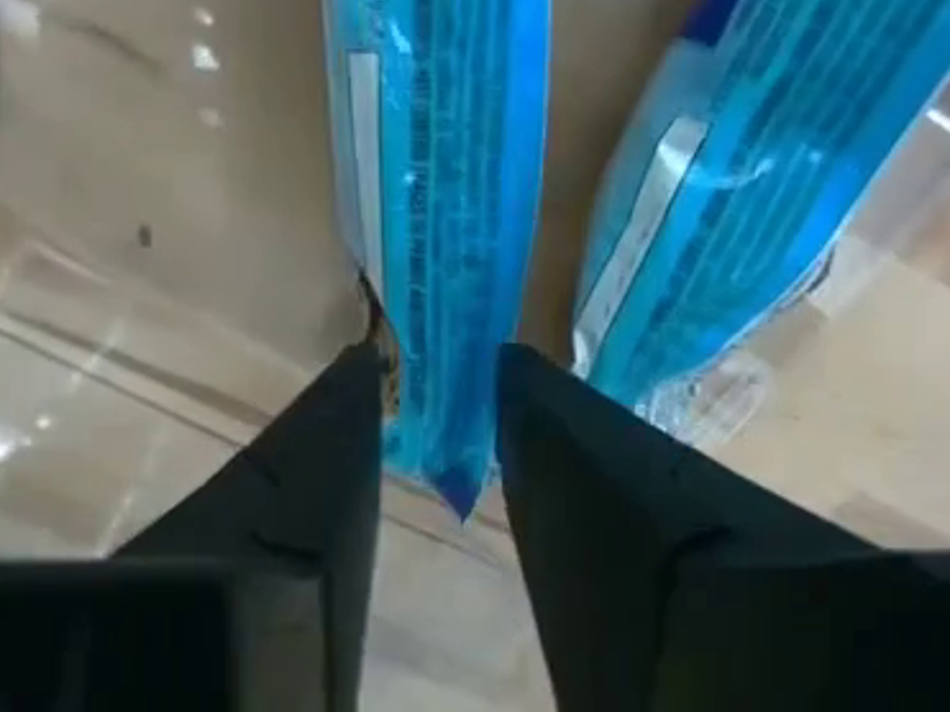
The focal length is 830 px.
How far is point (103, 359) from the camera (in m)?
0.16
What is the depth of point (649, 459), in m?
0.07
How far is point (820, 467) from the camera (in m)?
0.17
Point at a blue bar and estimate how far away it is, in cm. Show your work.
Position in the image: (434, 96)
Opposite edges: (336, 150), (541, 154)
Size in pixels = sqrt((541 - 336)^2 + (154 - 150)^2) = 205 px
Actual size ≈ 2.6 cm
Depth = focal length * actual size / size in pixels = 830 * 2.6 / 205 = 10.5 cm
